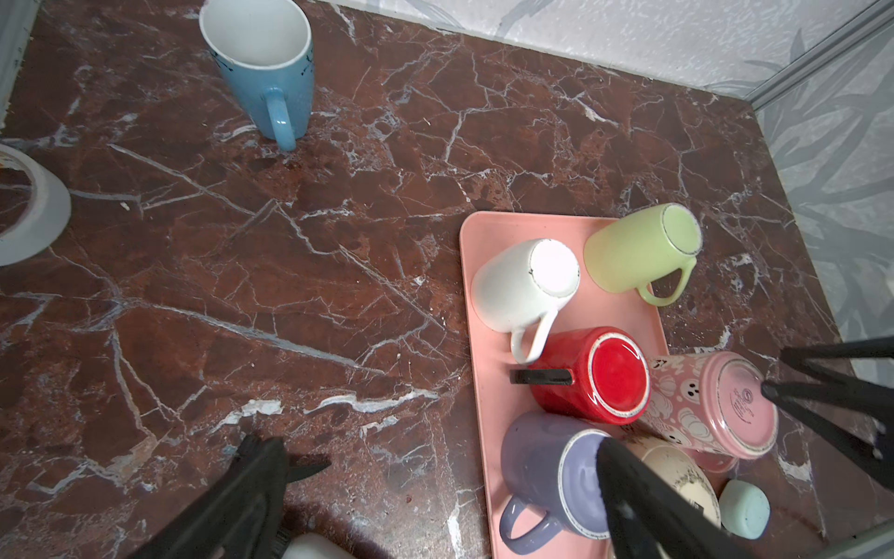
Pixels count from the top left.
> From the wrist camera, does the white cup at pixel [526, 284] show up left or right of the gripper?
right
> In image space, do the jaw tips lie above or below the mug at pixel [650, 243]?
below
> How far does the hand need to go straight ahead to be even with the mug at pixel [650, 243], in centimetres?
25.7
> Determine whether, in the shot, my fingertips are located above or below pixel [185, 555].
above
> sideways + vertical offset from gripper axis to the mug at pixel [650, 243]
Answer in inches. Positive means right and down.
+8.9, +1.3
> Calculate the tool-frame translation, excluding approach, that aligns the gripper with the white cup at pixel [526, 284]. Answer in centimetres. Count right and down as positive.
+7.4, +4.0
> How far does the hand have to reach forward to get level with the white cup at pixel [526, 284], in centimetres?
18.2
